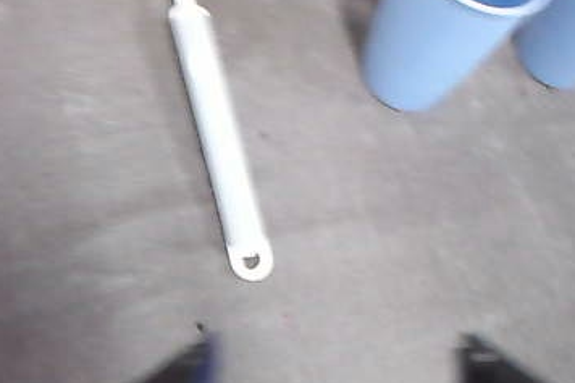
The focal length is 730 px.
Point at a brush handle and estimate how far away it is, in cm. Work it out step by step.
Position in the image: (249, 251)
Edge pixels: (202, 146), (239, 136)
Apparent size = sqrt((239 - 202)^2 + (146 - 136)^2) = 38 px
True size ≈ 2.1 cm
Depth = focal length * true size / apparent size = 730 * 2.1 / 38 = 40.3 cm
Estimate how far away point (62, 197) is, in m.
0.361
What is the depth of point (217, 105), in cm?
39.3
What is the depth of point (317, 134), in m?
0.429
